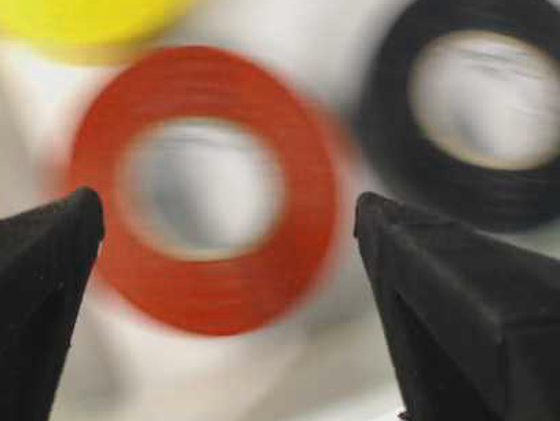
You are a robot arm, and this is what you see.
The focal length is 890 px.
Locate a red-orange roll and estimate the distance from the camera (centimetres). <202, 189>, 23.9 centimeters
Does this frame include the black roll? Yes.
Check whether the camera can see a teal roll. No.
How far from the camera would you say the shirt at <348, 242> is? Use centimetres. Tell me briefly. No shirt in view, so I can't say.
Let me know the depth of pixel <240, 213>. Use centimetres. Tell me briefly. Around 23.9 centimeters.
